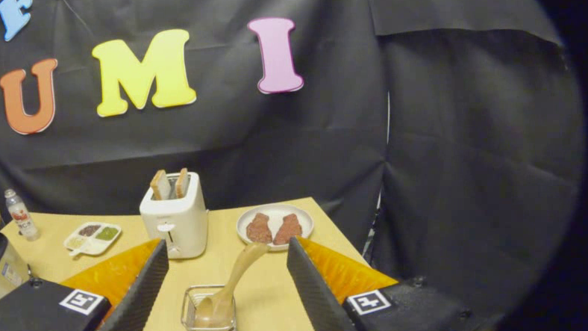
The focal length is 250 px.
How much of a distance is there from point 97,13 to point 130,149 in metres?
0.62

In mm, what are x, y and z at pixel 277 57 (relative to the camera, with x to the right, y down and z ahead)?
(-41, -434, 794)

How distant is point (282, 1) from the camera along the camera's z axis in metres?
0.74

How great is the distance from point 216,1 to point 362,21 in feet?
1.97

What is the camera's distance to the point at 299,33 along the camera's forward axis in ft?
2.59

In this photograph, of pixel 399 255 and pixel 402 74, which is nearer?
pixel 402 74

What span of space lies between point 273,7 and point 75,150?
96.3 centimetres

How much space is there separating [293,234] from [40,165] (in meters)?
0.93

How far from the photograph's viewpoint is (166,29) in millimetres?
633

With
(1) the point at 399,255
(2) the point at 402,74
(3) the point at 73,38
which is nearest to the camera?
(3) the point at 73,38

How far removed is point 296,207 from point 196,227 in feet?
1.00

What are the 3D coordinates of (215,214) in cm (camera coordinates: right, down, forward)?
(-23.1, 17.1, 69.3)

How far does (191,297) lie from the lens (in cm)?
30.5

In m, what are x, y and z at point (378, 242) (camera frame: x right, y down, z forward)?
(0.464, 0.447, 1.159)

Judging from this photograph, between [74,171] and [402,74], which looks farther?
[402,74]

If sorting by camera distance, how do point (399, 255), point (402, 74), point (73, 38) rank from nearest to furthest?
point (73, 38) → point (402, 74) → point (399, 255)

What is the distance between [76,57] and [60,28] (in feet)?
0.60

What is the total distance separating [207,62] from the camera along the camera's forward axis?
2.373 feet

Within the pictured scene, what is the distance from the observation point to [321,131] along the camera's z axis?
93.8 cm

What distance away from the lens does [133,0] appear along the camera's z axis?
530 millimetres

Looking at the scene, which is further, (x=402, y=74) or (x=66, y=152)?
(x=402, y=74)

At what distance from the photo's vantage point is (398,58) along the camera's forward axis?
82.8 cm

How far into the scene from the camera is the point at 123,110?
64.8cm
